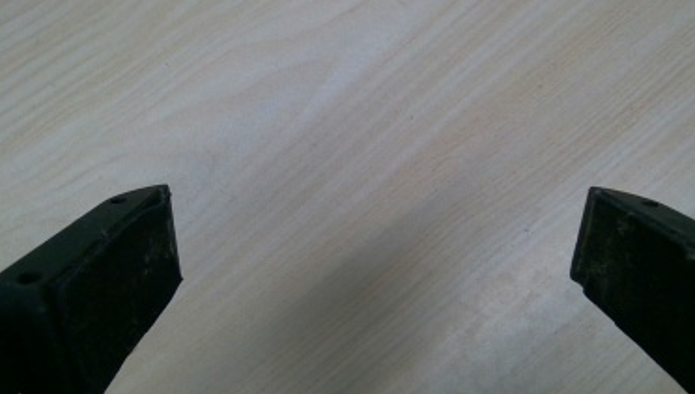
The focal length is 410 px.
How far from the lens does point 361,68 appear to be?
164mm

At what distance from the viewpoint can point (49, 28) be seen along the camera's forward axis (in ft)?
0.542

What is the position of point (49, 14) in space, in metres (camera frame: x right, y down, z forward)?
(-0.123, -0.075, 0.166)

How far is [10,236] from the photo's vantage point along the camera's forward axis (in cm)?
15.1

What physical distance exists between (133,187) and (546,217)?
15.9cm

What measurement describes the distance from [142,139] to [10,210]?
0.056m

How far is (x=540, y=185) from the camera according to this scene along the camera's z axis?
6.18 inches

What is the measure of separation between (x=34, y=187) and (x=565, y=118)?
0.209 metres

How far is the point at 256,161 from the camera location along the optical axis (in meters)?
0.157

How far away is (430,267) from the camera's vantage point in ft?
0.496

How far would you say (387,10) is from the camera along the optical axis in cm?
16.9

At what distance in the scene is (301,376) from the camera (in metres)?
0.144

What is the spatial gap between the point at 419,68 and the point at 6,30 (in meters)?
0.169

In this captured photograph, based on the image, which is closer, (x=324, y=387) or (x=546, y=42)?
(x=324, y=387)

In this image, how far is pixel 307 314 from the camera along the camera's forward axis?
5.82 inches

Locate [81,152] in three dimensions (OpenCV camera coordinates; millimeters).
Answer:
(-104, -17, 157)

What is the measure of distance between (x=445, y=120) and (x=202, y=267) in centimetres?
10.9

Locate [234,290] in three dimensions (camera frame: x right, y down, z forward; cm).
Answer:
(-4.2, 3.4, 14.9)

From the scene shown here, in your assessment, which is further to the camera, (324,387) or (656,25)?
(656,25)

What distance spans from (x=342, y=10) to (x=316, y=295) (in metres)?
0.116
